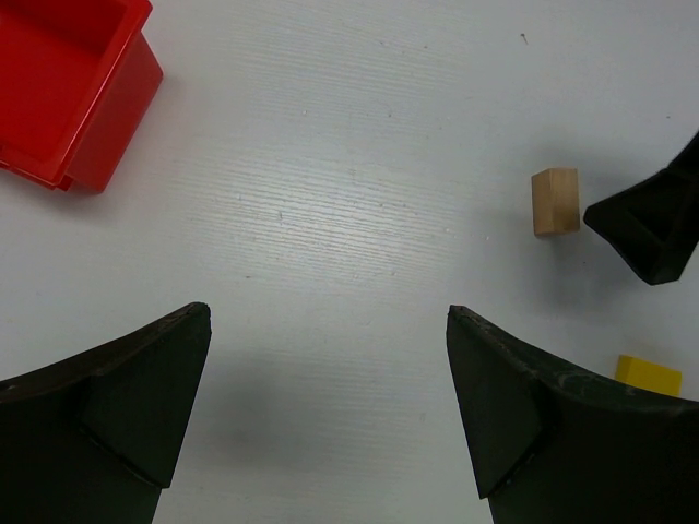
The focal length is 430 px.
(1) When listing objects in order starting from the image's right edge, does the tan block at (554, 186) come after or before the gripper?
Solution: before
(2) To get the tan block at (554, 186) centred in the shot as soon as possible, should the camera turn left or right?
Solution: right
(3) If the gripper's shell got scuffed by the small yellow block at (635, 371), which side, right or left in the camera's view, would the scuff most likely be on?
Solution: right
